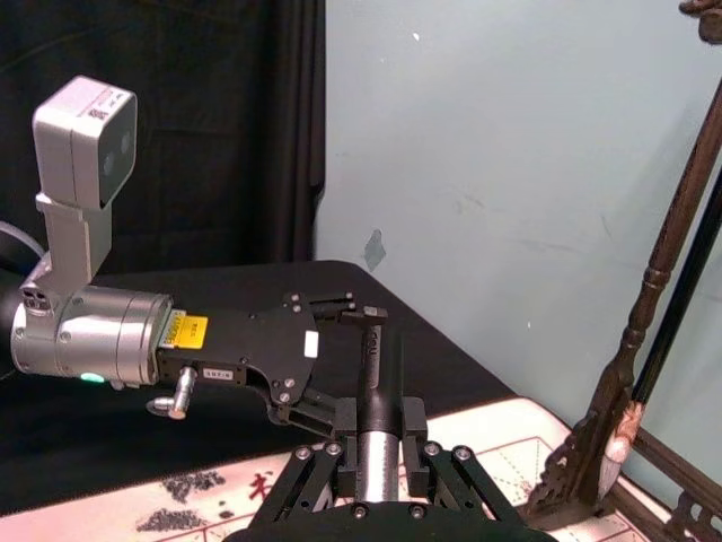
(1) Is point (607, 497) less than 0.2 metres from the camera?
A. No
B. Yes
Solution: A
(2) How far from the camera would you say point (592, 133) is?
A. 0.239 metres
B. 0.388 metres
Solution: B
